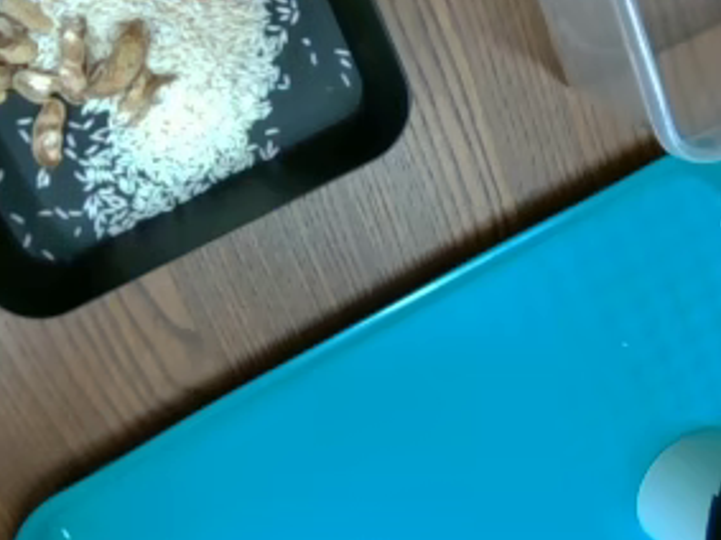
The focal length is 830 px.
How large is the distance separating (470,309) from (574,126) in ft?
0.330

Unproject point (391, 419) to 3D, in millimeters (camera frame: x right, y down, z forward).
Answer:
(15, 74, 421)

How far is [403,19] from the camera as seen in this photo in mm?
355

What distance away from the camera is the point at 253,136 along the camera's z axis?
35.6 cm

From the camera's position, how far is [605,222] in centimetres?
41.0

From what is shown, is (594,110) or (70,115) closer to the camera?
(70,115)

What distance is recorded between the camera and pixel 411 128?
1.225 ft

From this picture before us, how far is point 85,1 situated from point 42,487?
0.229m

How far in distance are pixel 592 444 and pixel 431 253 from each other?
0.482 feet

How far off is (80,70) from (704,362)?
0.349m

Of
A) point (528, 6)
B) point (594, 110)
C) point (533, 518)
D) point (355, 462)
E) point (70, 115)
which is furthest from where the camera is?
point (533, 518)

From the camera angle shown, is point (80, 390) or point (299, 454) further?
point (299, 454)

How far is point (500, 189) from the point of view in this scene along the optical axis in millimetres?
394

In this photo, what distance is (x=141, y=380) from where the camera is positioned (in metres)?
0.387

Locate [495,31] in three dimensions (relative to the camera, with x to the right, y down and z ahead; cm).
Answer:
(6.0, -10.6, 36.6)

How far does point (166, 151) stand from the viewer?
0.348 metres

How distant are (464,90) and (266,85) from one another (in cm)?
9.1

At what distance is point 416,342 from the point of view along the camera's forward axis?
16.10 inches

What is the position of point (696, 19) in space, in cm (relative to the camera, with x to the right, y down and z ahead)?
(15.7, -11.8, 38.8)

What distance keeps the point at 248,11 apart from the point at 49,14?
3.11 inches

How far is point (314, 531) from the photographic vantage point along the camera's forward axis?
17.07 inches

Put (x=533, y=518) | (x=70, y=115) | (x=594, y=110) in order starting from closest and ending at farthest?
(x=70, y=115) → (x=594, y=110) → (x=533, y=518)
